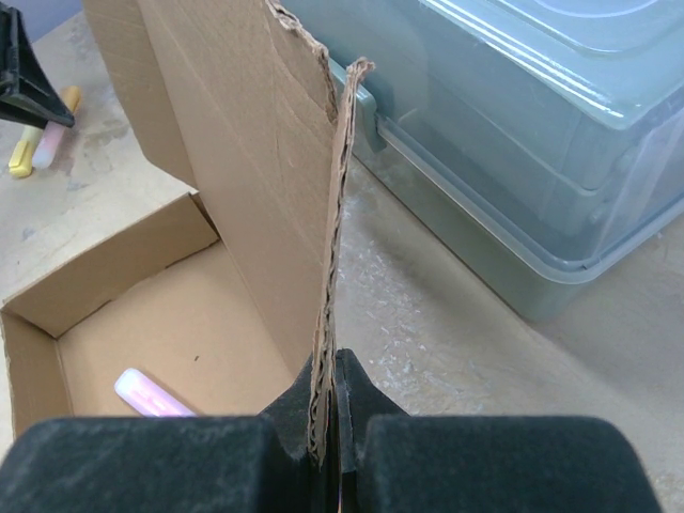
I want the depth gap: how far behind pixel (213,309) is pixel (88,171)?
a. 19.7 inches
b. 4.9 inches
c. 9.8 inches
d. 39.4 inches
b
How far does the camera sit from pixel (665,469)?
a. 22.4 inches
b. 11.5 inches
b
I'd like to know which is nearer the camera: pixel (527,36) or pixel (141,172).
a. pixel (527,36)
b. pixel (141,172)
a
Which is more close to camera, pixel (196,363) or pixel (593,195)?
a. pixel (196,363)
b. pixel (593,195)
b
What is the true 3D distance from pixel (593,195) to pixel (88,171)?
a. 6.1 inches
b. 11.2 inches
c. 20.4 inches
d. 37.2 inches
c
Straight-line distance, pixel (213,309) to pixel (196,363)?
a. 4.0 inches
b. 1.9 inches
c. 2.8 inches
b
I'd like to know the distance between pixel (141,172) and pixel (665,469).
a. 35.3 inches
b. 100.1 inches
c. 59.4 inches
d. 21.0 inches
d
